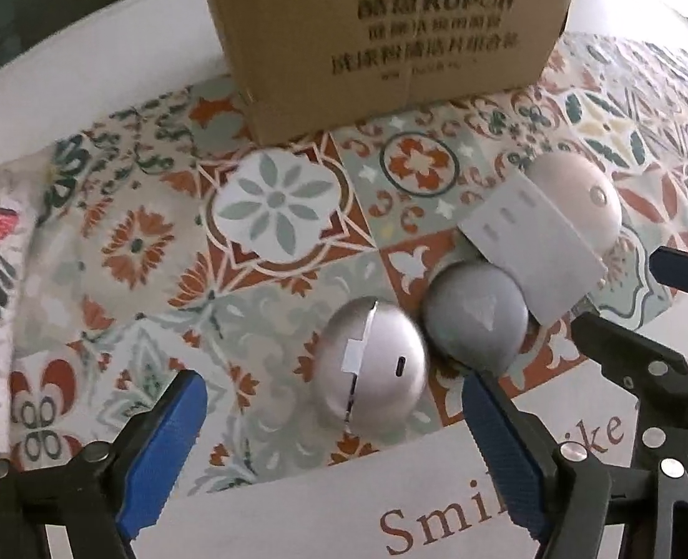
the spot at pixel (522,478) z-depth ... 0.072 metres.
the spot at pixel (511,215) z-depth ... 0.187 metres.
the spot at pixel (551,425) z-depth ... 0.170 metres.
